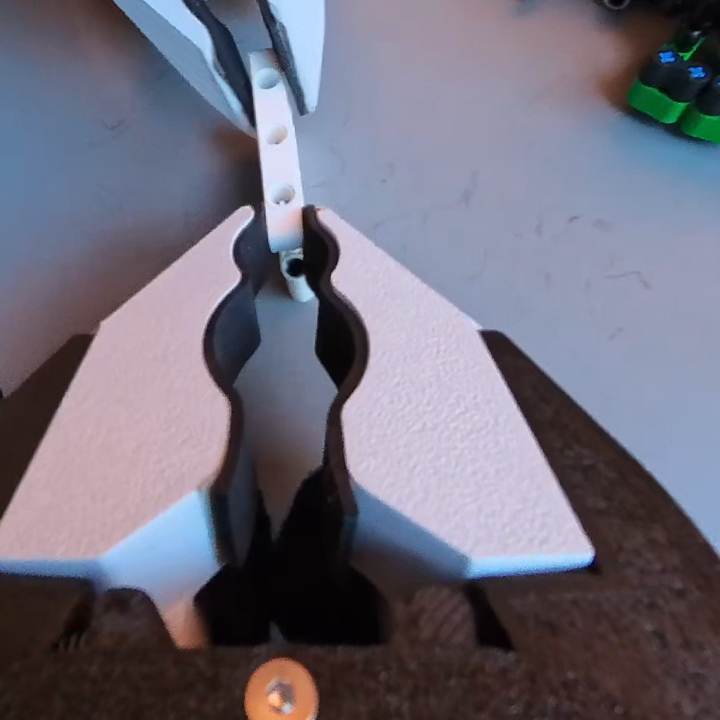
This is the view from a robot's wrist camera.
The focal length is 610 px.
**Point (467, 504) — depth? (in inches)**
2.9 inches.

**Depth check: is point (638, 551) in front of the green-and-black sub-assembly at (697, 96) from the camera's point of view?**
Yes.

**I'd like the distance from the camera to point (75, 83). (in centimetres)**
18.4 centimetres.

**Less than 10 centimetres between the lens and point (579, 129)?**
No.

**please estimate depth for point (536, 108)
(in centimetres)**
17.9 centimetres.

